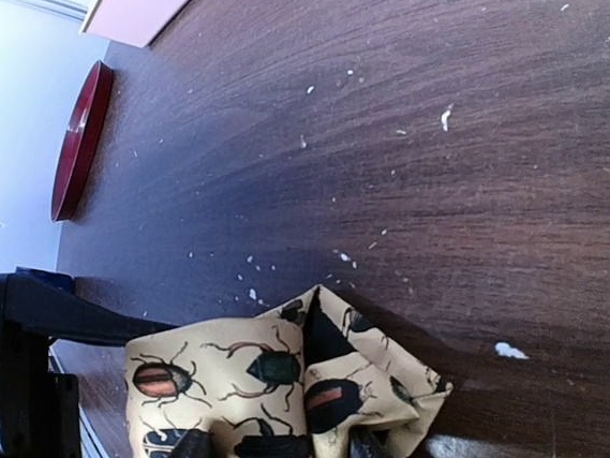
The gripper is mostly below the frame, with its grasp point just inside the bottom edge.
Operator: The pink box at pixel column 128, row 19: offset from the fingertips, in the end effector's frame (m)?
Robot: The gripper should go 0.152 m to the left, 0.187 m up and 0.314 m forward.
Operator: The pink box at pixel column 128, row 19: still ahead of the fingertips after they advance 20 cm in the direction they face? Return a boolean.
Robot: true
